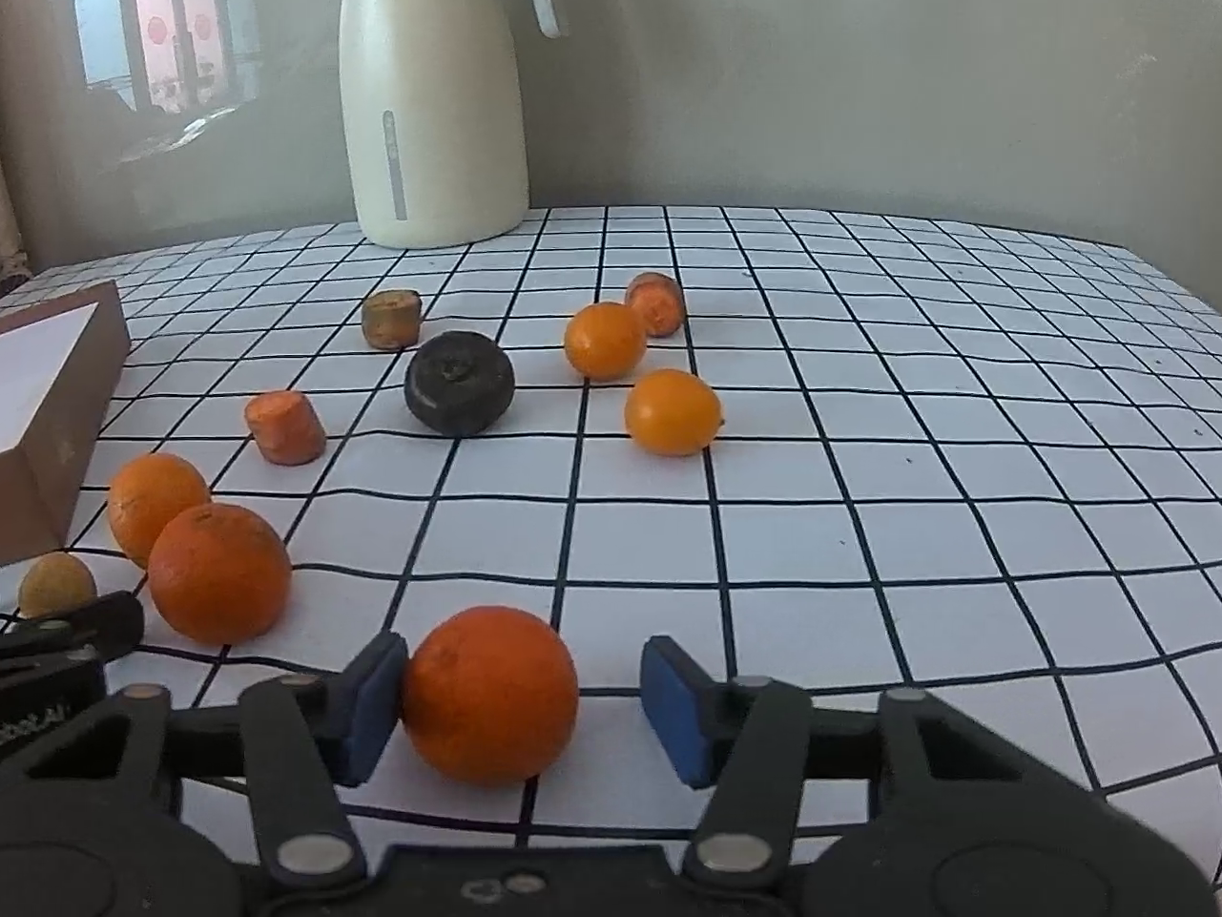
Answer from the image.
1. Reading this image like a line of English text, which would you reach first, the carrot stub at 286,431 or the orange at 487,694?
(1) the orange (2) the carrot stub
2
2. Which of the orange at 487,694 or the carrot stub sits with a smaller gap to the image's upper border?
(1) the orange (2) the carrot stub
2
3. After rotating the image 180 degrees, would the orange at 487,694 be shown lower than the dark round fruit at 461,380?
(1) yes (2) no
2
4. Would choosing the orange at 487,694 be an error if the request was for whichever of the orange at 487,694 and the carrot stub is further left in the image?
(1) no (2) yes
2
